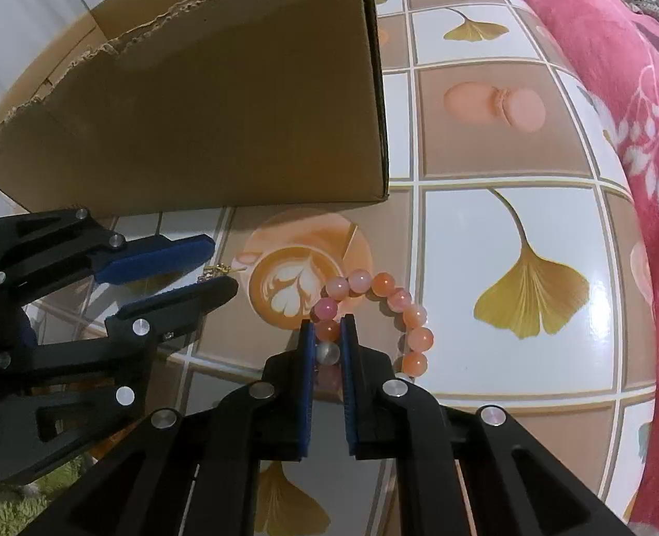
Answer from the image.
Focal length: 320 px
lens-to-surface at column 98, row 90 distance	3.5 inches
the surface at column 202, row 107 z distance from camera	4.1 inches
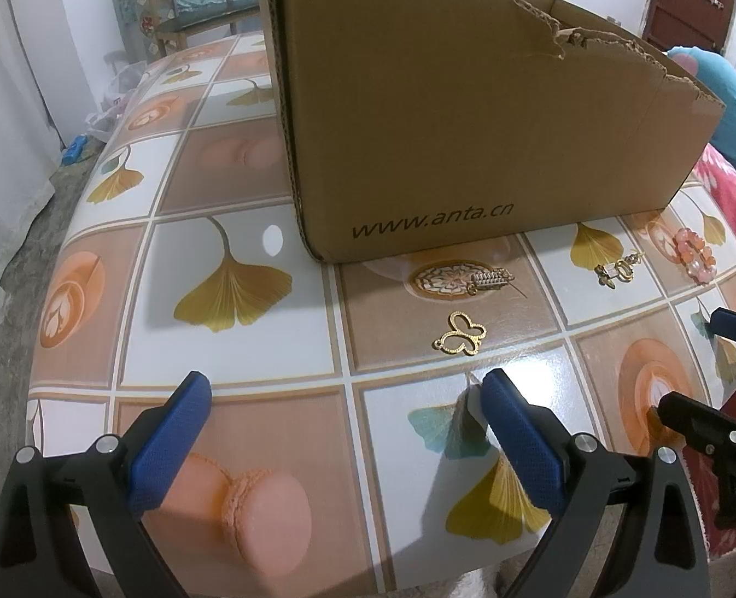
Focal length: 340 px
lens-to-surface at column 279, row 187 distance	7.0 inches
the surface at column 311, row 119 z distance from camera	3.3 inches
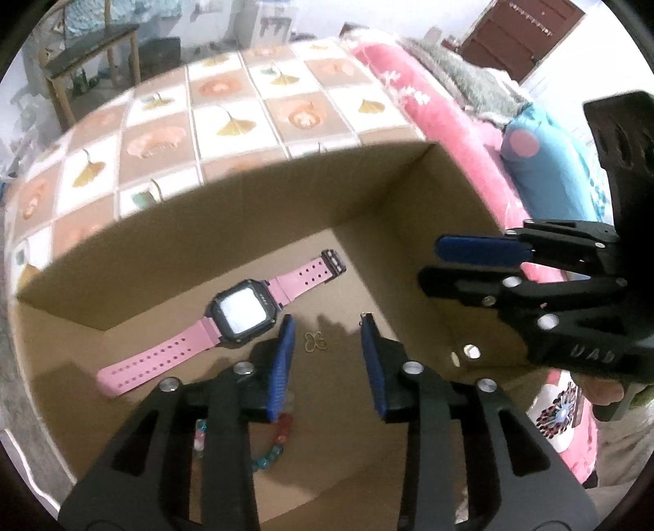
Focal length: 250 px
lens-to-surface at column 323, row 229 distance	9.2 inches
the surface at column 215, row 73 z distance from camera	11.0 inches
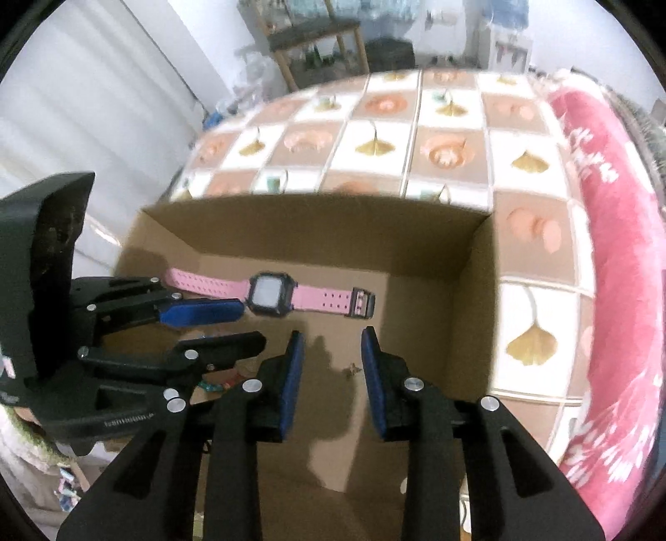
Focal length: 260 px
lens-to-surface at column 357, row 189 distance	11.0 inches
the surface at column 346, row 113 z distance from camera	13.3 inches
